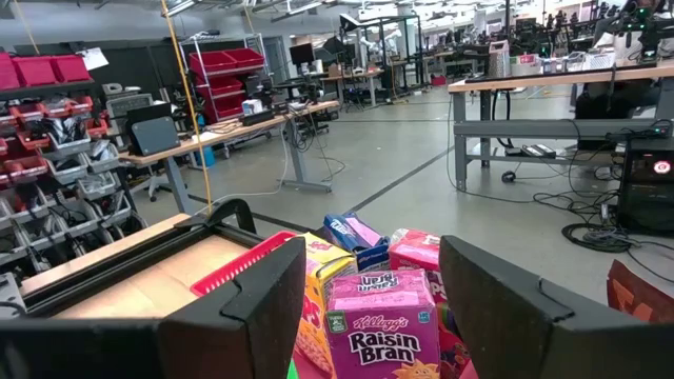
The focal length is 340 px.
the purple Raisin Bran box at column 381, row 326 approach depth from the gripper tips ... 0.082 meters.
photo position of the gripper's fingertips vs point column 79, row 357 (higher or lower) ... Higher.
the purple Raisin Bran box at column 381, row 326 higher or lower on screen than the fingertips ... Lower.
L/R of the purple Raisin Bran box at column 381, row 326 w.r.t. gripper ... Right.
